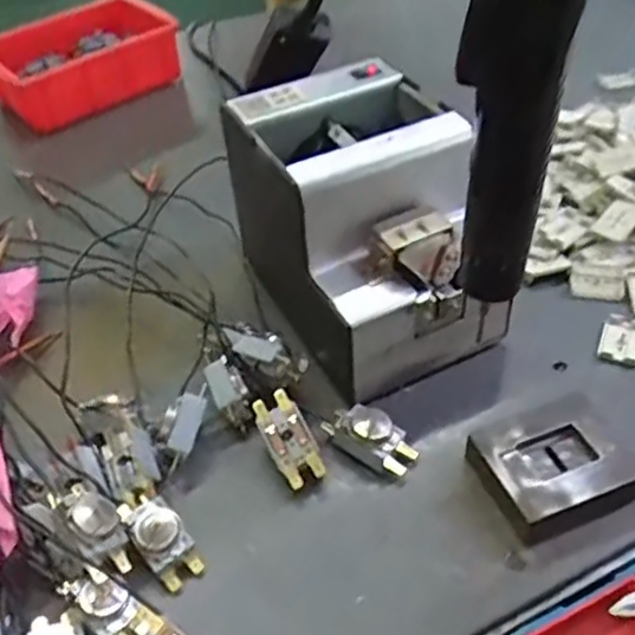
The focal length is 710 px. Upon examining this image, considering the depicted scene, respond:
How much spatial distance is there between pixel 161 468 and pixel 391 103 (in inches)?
11.26

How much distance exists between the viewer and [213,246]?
59.6cm

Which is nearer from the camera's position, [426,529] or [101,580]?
[101,580]

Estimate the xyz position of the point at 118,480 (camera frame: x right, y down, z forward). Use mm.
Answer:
(-119, 98, 426)

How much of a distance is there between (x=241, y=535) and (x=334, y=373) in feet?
0.41

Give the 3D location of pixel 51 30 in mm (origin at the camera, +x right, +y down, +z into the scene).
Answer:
(-302, -326, 797)

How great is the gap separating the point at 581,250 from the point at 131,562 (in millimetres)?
391

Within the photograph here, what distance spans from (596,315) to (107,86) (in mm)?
545

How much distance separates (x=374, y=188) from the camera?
1.529ft

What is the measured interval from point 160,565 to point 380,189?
265 millimetres

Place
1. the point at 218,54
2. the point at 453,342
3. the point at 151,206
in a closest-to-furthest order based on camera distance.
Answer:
the point at 453,342 → the point at 151,206 → the point at 218,54

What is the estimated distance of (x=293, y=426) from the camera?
1.421 feet

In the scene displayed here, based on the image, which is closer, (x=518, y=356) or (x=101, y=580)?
(x=101, y=580)

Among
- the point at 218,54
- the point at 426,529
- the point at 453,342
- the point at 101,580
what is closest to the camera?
the point at 101,580

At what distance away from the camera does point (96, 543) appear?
37.5 centimetres

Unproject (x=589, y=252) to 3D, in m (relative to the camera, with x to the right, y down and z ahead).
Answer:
(0.208, -0.050, 0.547)

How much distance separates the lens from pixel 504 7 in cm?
27.7

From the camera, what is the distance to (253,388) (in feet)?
1.50

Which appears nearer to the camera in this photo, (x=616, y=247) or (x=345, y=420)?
(x=345, y=420)

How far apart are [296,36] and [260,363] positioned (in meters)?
0.32

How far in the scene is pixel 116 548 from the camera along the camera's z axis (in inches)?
15.11

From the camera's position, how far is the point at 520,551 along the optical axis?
15.68 inches

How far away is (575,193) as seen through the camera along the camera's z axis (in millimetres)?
600
